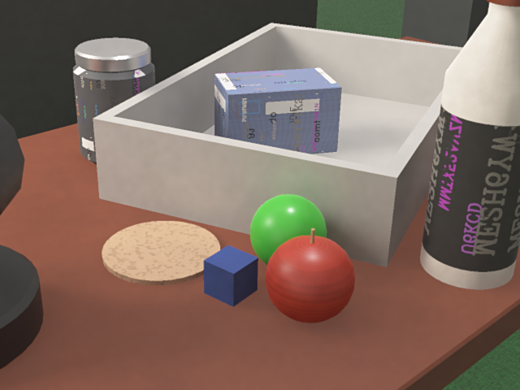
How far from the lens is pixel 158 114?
27.73 inches

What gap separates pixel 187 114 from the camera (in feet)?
2.484

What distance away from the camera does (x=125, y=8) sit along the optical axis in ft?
3.470

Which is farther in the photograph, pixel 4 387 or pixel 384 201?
pixel 384 201

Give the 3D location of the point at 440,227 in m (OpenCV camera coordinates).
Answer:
(0.130, 0.023, 0.540)

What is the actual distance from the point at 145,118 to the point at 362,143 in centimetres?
23.3

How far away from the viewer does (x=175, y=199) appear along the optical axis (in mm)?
627

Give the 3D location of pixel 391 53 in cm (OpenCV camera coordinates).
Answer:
(15.4, -16.6, 88.1)

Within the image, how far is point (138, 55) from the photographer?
68.3 cm

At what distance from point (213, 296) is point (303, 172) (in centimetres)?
11.6

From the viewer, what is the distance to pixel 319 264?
47.6cm

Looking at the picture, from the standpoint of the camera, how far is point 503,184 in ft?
1.665

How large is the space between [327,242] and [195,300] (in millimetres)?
104

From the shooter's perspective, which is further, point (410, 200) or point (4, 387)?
point (410, 200)

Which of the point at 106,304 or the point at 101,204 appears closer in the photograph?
the point at 106,304

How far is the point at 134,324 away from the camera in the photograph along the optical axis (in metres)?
0.498

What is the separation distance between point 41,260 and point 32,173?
16.2cm

